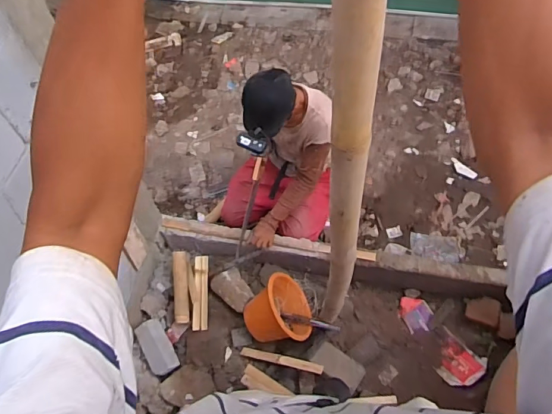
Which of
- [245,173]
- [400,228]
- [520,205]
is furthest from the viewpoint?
[400,228]

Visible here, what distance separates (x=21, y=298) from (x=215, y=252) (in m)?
1.557

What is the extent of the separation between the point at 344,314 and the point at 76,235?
1558 millimetres

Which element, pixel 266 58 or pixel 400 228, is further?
pixel 266 58

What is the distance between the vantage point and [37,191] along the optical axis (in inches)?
13.02

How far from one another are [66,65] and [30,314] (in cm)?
16.4

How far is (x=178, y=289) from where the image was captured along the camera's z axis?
5.710ft

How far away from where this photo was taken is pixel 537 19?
0.282 metres

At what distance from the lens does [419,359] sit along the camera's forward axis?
1.653 m

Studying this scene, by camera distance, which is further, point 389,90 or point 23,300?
point 389,90

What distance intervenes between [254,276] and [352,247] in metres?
0.902

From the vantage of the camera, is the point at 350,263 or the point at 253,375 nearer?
the point at 350,263

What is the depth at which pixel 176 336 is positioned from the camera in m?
1.718

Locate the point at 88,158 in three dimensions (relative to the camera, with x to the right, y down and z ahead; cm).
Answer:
(-13.3, -3.4, 32.0)

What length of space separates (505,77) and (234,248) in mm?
1567

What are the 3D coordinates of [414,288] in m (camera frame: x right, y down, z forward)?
(0.539, 0.317, 1.752)

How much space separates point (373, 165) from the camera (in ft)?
7.739

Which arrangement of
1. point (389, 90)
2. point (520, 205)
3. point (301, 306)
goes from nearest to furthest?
point (520, 205)
point (301, 306)
point (389, 90)

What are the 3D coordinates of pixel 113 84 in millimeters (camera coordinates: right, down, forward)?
(-110, -83, 306)

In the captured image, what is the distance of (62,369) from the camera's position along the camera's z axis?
268 millimetres

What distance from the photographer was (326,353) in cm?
160.6

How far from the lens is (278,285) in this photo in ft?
5.678

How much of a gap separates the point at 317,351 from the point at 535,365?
55.19 inches
